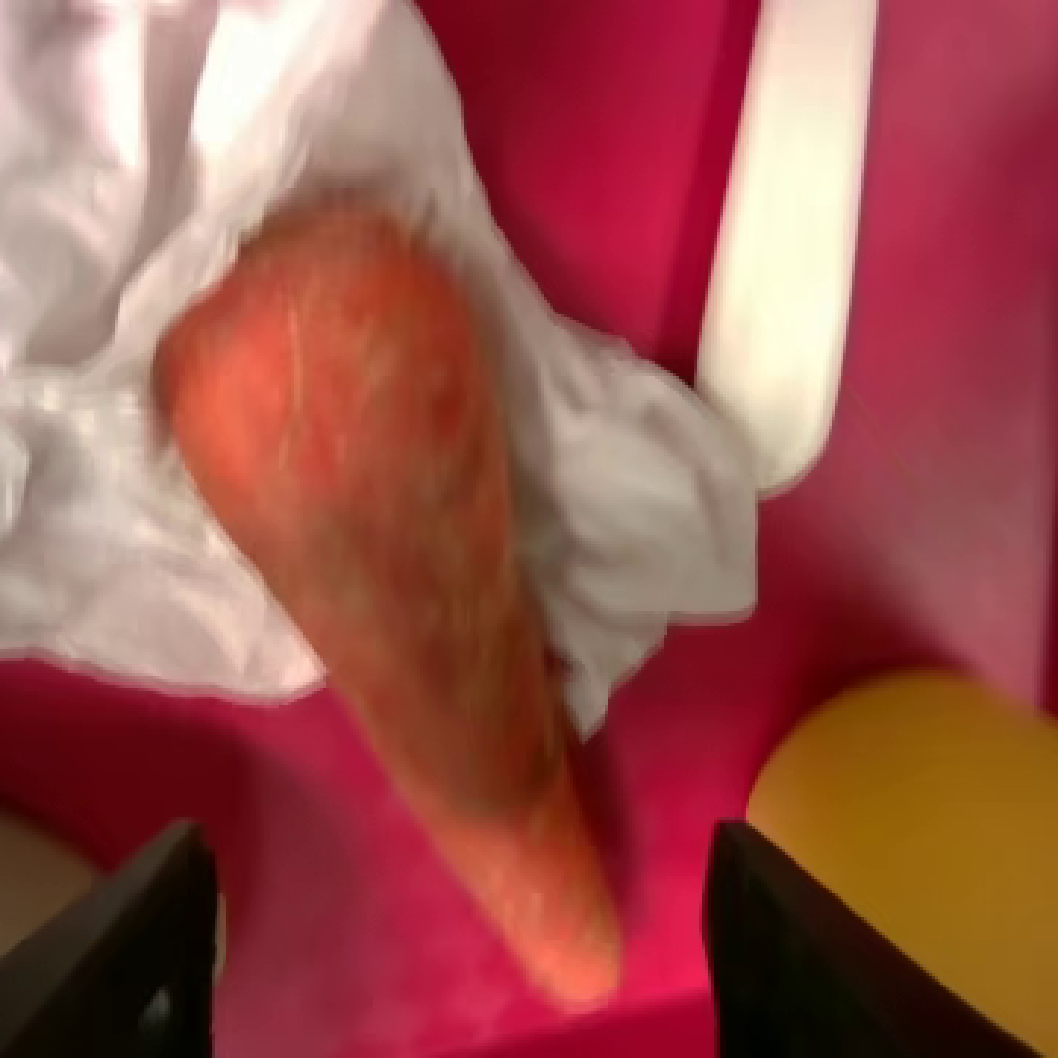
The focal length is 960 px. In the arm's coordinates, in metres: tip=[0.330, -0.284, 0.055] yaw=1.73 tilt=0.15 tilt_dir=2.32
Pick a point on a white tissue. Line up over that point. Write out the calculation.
White tissue: at (92, 130)
Spot straight below the gripper: (433, 717)
Gap right in the image ≈ -0.033 m
Gap up in the image ≈ 0.068 m
Image right, in the arm's axes = (cos(yaw), sin(yaw)) = (cos(1.73), sin(1.73)) = (-0.159, 0.987)
Image up, in the arm's axes = (-sin(yaw), cos(yaw)) = (-0.987, -0.159)
Move = gap right · image right + gap up · image up = -0.033 · (-0.159, 0.987) + 0.068 · (-0.987, -0.159) = (-0.062, -0.043) m
New position = tip + move = (0.330, -0.284) + (-0.062, -0.043) = (0.268, -0.327) m
Distance to move = √((-0.062)² + (-0.043)²) = 0.075 m
Lined up before the move (within 0.02 m)? 0.075 ≥ 0.02, so no
